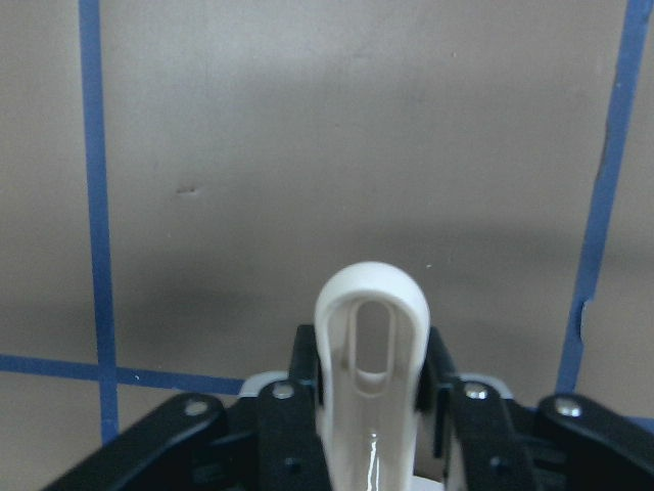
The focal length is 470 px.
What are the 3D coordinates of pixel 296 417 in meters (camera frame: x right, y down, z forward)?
(-0.007, 0.036, 0.097)

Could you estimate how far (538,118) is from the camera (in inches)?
8.44

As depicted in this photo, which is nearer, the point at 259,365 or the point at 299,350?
the point at 299,350

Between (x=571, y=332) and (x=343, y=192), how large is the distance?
13.2 cm

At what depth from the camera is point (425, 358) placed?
13.4 centimetres

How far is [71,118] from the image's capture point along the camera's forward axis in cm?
23.4

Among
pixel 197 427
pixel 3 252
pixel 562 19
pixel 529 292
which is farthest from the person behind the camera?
pixel 3 252

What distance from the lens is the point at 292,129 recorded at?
0.23 m

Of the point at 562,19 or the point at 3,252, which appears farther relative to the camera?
the point at 3,252

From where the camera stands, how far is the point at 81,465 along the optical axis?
8.3cm

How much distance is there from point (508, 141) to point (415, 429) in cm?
13.8

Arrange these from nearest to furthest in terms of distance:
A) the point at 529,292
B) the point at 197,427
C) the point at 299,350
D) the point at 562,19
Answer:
1. the point at 197,427
2. the point at 299,350
3. the point at 562,19
4. the point at 529,292

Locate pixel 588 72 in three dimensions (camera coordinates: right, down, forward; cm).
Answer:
(11.4, -7.6, 20.9)

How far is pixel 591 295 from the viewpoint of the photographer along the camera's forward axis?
0.749 ft

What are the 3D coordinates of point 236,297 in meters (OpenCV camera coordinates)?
(-0.050, 0.028, 0.247)

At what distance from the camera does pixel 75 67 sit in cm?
22.9

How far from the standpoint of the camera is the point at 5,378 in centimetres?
26.7

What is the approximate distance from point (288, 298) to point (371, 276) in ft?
0.39

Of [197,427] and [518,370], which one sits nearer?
[197,427]

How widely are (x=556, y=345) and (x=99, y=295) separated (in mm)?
237

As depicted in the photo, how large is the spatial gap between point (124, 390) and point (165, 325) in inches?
1.85

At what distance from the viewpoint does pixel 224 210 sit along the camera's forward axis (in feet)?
0.78

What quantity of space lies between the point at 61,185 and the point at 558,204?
246mm
